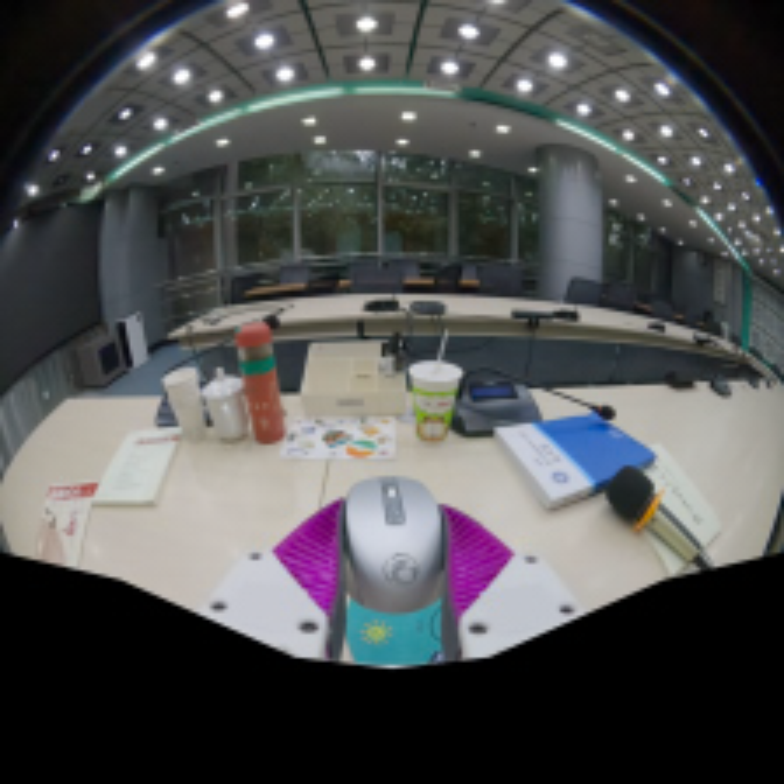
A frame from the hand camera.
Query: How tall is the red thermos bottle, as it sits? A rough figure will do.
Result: 0.21 m
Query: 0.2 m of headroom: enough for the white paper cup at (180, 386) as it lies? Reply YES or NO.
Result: YES
